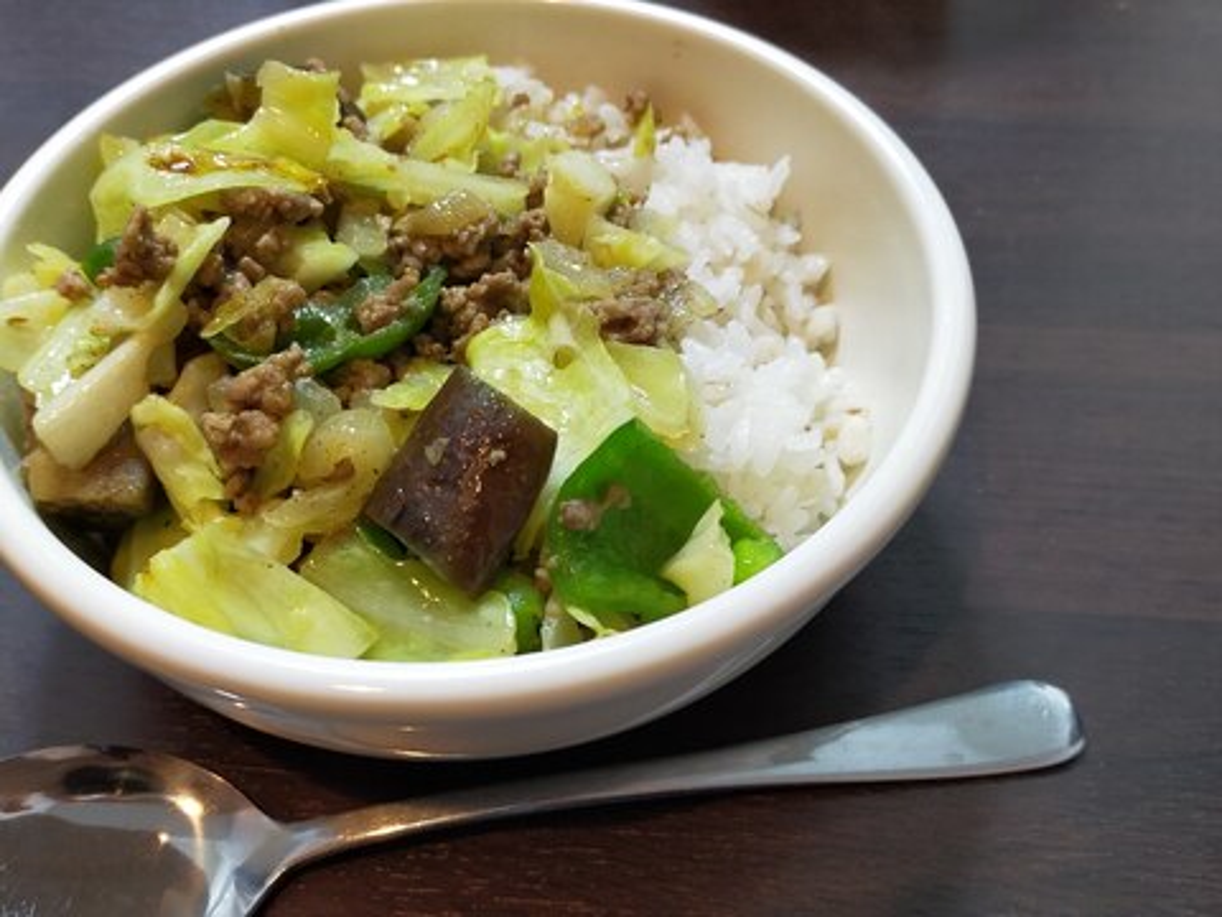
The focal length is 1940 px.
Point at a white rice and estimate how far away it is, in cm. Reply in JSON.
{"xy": [752, 327], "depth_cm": 36.1}
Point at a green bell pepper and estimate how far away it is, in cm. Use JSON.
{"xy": [637, 528], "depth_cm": 30.5}
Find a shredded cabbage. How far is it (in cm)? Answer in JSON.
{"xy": [250, 594], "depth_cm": 29.9}
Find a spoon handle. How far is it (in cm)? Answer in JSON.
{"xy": [757, 765], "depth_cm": 31.2}
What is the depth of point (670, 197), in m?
0.370
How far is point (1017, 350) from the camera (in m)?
0.389
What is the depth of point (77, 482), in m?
0.309
